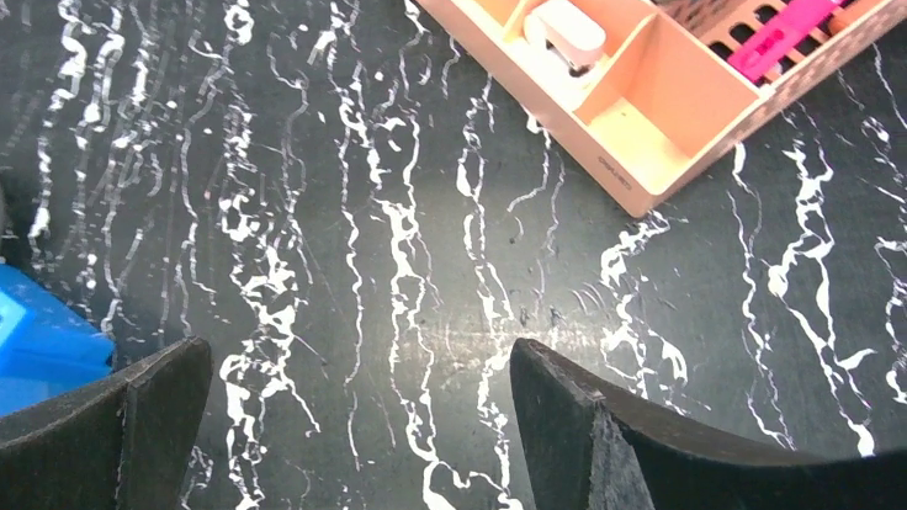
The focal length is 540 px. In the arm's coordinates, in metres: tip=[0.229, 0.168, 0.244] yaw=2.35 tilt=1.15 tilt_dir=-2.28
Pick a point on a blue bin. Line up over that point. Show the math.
Blue bin: pixel (44, 352)
Going straight down, the gripper lands at: (433, 399)
Offset right in the image ≈ -0.251 m
Offset up in the image ≈ 0.030 m
Image right, in the arm's axes = (cos(yaw), sin(yaw)) = (cos(2.35), sin(2.35)) = (-0.703, 0.711)
Image up, in the arm's axes = (-sin(yaw), cos(yaw)) = (-0.711, -0.703)
Move = offset right * image right + offset up * image up = -0.251 * (-0.703, 0.711) + 0.030 * (-0.711, -0.703) = (0.155, -0.200) m
Target = tip + move = (0.229, 0.168) + (0.155, -0.200) = (0.384, -0.032) m
Distance to move = sqrt(0.155^2 + (-0.200)^2) = 0.253 m
Lined up to begin with (within 0.02 m)? 0.253 >= 0.02, so no
